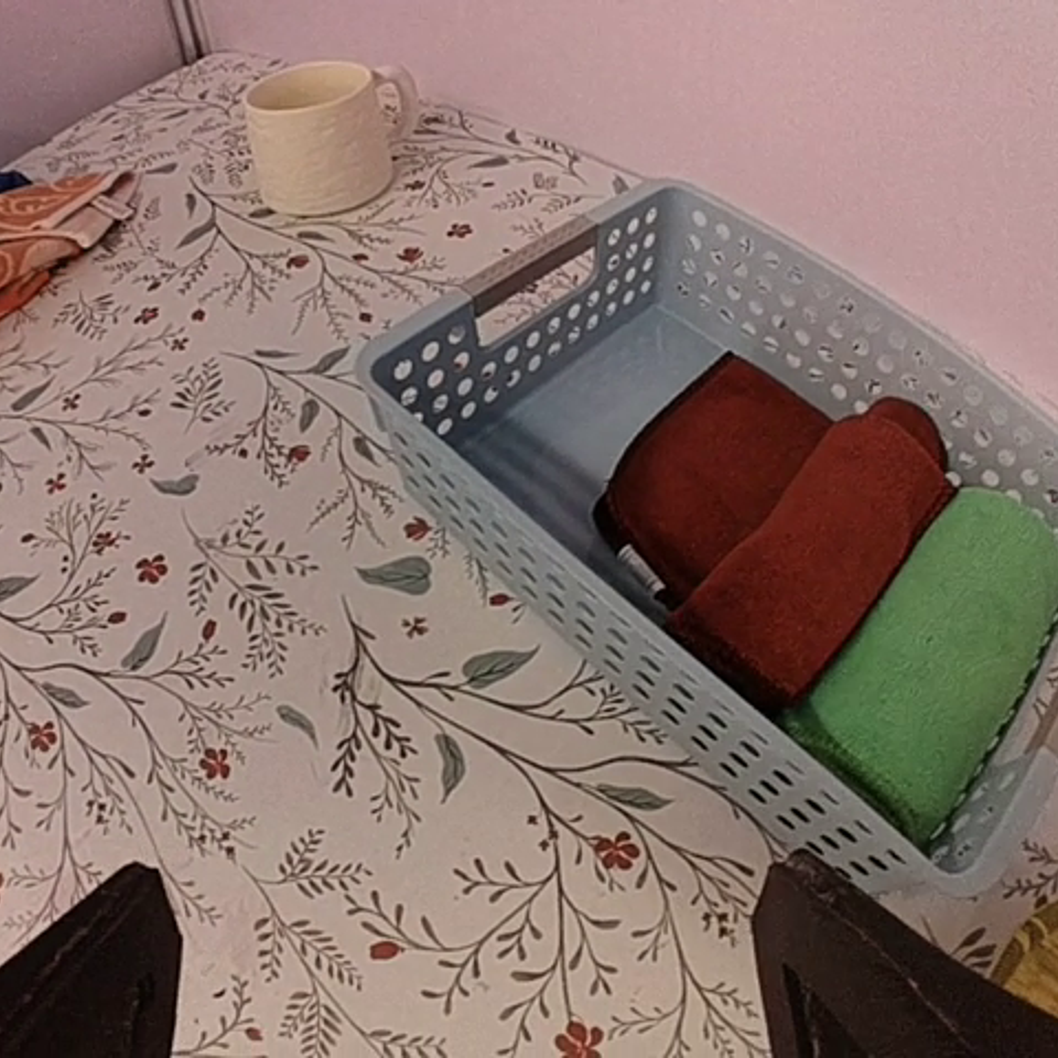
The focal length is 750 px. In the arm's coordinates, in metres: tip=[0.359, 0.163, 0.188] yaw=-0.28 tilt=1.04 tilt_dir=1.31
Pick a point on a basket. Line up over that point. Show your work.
Basket: pixel (510, 428)
Where the gripper would land: (491, 950)
Gap right in the picture: about 0.019 m
Gap up in the picture: about 0.238 m
Picture right, in the arm's axes = (cos(yaw), sin(yaw)) = (cos(-0.28), sin(-0.28)) = (0.961, -0.276)
Picture up, in the arm's axes = (-sin(yaw), cos(yaw)) = (0.276, 0.961)
Move = gap right * picture right + gap up * picture up = 0.019 * (0.961, -0.276) + 0.238 * (0.276, 0.961) = (0.084, 0.223) m
New position = tip + move = (0.359, 0.163) + (0.084, 0.223) = (0.443, 0.386) m
Distance to move = sqrt(0.084^2 + 0.223^2) = 0.238 m
Lined up before the move (within 0.02 m)? 0.238 >= 0.02, so no
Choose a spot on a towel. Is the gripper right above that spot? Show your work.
Towel: pixel (918, 695)
Where the gripper would land: (491, 950)
Gap right in the picture: about 0.149 m
Gap up in the picture: about 0.063 m
Picture right, in the arm's axes = (cos(yaw), sin(yaw)) = (cos(-0.28), sin(-0.28)) = (0.961, -0.276)
Picture up, in the arm's axes = (-sin(yaw), cos(yaw)) = (0.276, 0.961)
Move = gap right * picture right + gap up * picture up = 0.149 * (0.961, -0.276) + 0.063 * (0.276, 0.961) = (0.161, 0.019) m
New position = tip + move = (0.359, 0.163) + (0.161, 0.019) = (0.520, 0.182) m
Distance to move = sqrt(0.161^2 + 0.019^2) = 0.162 m
Lined up (within 0.02 m)? 0.162 >= 0.02, so no
